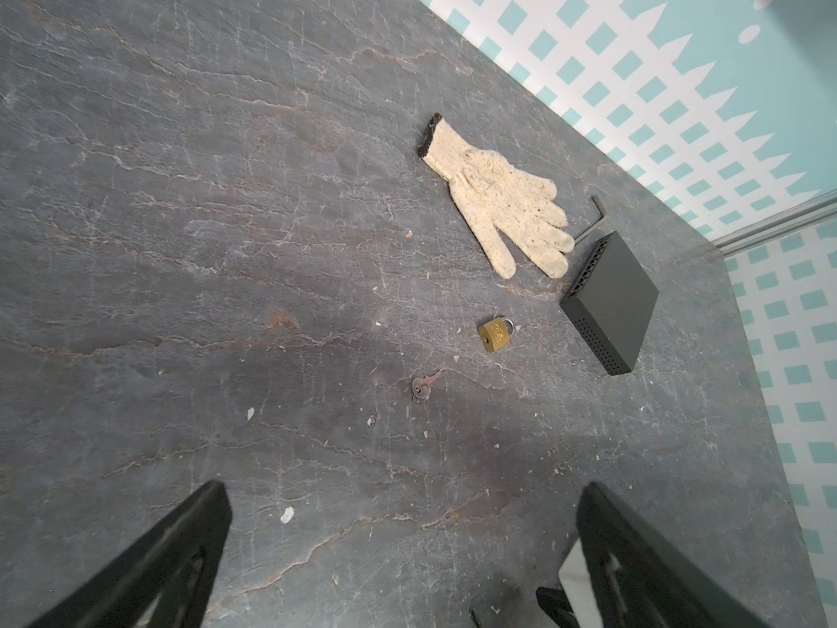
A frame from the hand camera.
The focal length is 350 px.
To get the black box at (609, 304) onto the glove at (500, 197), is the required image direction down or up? Up
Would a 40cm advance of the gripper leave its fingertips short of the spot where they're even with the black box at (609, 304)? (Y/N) N
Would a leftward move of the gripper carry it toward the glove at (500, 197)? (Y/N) N
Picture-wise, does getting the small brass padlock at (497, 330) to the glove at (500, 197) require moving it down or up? Up
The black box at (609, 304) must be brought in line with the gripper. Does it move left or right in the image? Left
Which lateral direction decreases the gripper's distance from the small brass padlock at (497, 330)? Right
